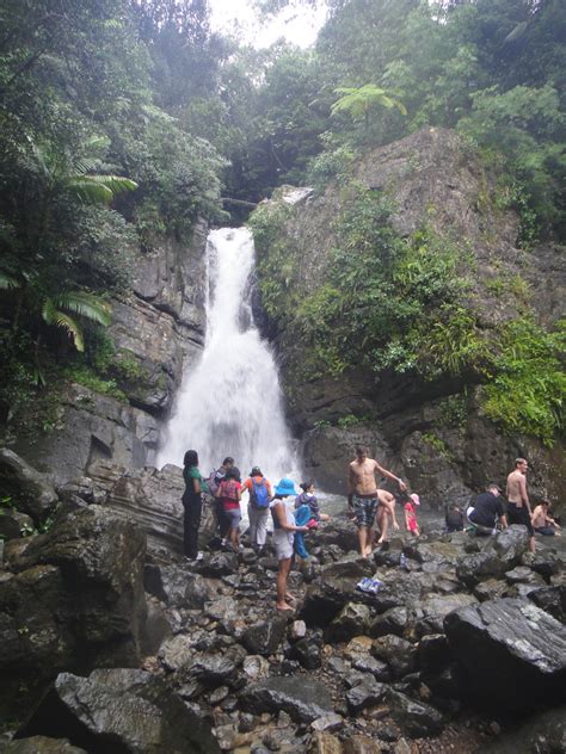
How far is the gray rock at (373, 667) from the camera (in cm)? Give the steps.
Edge pixels: (351, 659), (390, 678)
Real size ~ 40.4 cm
Size in pixels = sqrt((390 - 351)**2 + (678 - 659)**2) = 43 px
Focal length ~ 480 px
Depth = focal length * real size / size in pixels = 480 * 40.4 / 43 = 451.0 cm
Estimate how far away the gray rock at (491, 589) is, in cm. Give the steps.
Edge pixels: (473, 592), (508, 586)
Real size ~ 40.9 cm
Size in pixels = sqrt((508 - 473)**2 + (592 - 586)**2) = 36 px
Depth = focal length * real size / size in pixels = 480 * 40.9 / 36 = 545.3 cm
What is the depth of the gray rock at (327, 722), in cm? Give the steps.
Edge pixels: (311, 723), (343, 719)
Real size ~ 26.8 cm
Size in pixels = sqrt((343 - 311)**2 + (723 - 719)**2) = 32 px
Depth = focal length * real size / size in pixels = 480 * 26.8 / 32 = 402.0 cm
